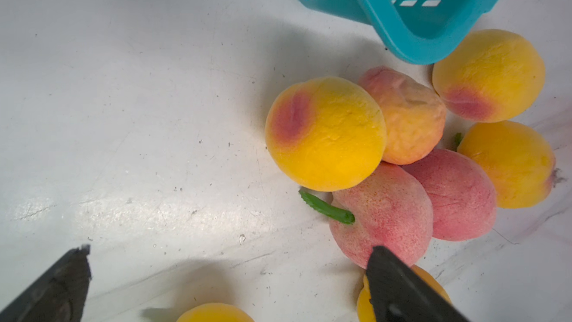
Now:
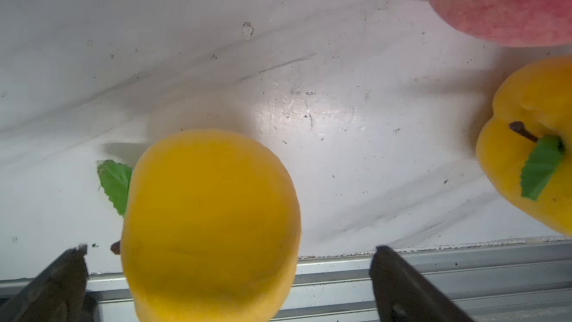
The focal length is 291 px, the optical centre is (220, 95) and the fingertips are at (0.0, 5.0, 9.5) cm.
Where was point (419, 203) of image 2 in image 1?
out of view
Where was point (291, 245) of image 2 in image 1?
out of view
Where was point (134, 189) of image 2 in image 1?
out of view
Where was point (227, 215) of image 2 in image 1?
out of view
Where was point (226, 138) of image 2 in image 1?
[226, 310]
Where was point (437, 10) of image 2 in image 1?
[334, 238]
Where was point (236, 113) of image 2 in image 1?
[228, 287]
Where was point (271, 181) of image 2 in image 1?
out of view
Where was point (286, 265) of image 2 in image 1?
out of view
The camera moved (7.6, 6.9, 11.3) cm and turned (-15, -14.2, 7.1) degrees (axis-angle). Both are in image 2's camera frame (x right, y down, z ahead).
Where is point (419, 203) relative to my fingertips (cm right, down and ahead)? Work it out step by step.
Match in image 1: out of view, so can't triangulate
Estimated depth ≈ 18.6 cm
Right of the camera ≈ 12.7 cm
Down from the camera ≈ 6.5 cm
From the fingertips = (right, down, depth) - fingertips = (12.7, 6.5, 18.6) - (0.0, 5.0, 9.5) = (12.7, 1.5, 9.1) cm
Between the fingers? no
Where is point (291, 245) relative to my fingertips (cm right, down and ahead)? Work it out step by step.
Match in image 1: out of view, so can't triangulate
Estimated depth ≈ 10.0 cm
Right of the camera ≈ 2.4 cm
Down from the camera ≈ 4.8 cm
From the fingertips = (right, down, depth) - fingertips = (2.4, 4.8, 10.0) - (0.0, 5.0, 9.5) = (2.4, -0.2, 0.5) cm
Between the fingers? maybe
